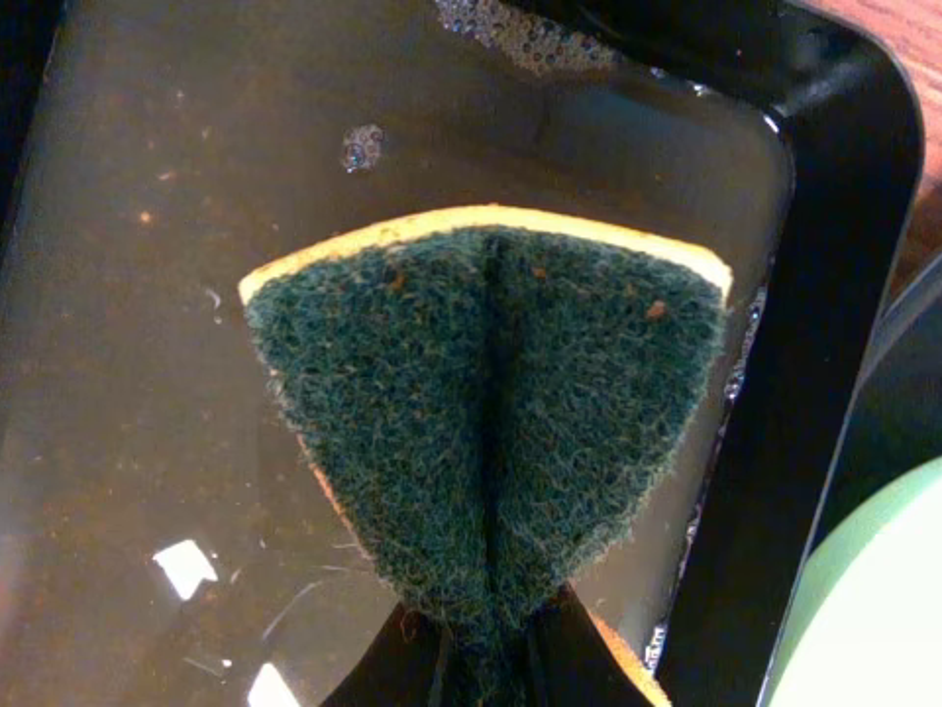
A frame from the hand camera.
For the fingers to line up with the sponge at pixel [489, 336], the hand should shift 0.001 m to the right.
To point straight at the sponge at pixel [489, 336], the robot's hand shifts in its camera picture up.
